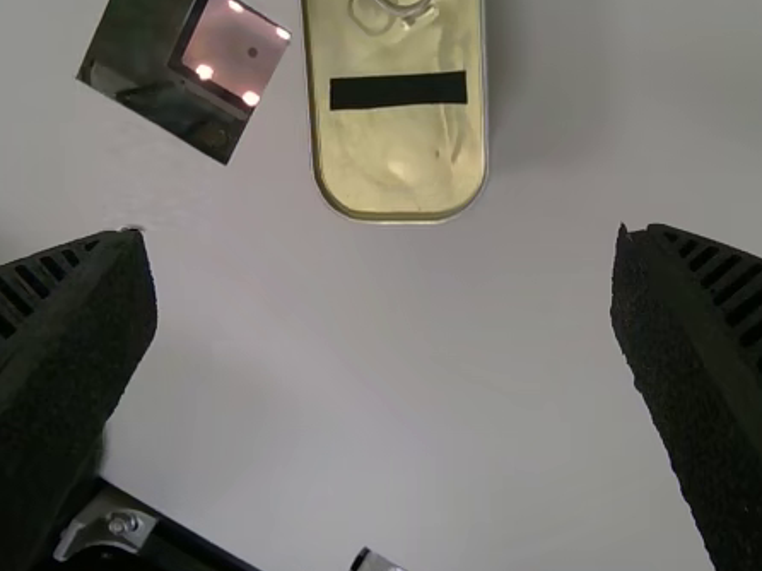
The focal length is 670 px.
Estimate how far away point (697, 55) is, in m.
0.238
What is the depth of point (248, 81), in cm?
26.1
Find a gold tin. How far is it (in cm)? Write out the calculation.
Pixel: (393, 161)
Edges: (307, 61), (484, 48)
Apparent span = sqrt((484 - 307)**2 + (61 - 48)**2) = 177 px
Physical span ~ 5.3 cm
Distance = focal length * physical span / apparent span = 670 * 5.3 / 177 = 20.1 cm
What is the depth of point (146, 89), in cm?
26.6
